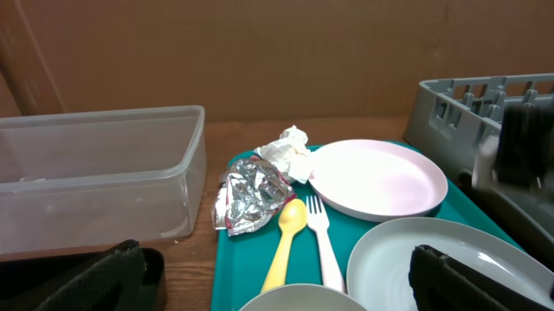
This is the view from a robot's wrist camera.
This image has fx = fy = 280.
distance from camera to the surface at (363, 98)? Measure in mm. 603 mm
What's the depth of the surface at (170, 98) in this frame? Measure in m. 0.598 m
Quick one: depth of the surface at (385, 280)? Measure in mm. 263 mm
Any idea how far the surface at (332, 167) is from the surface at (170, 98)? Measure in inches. 15.1 in
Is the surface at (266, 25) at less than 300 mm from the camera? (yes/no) no
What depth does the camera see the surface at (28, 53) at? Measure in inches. 21.6 in
